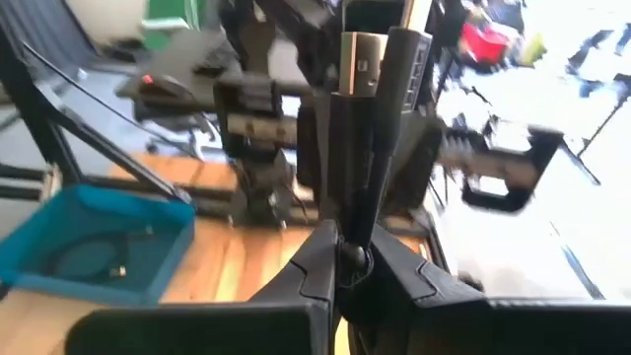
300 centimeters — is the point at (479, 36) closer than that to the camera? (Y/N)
Y

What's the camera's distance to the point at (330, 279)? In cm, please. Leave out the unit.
6.6

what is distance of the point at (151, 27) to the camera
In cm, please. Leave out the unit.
177.3

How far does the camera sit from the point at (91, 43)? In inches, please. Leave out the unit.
116.3

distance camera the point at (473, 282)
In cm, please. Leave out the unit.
58.4

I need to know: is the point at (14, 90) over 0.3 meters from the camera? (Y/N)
Y

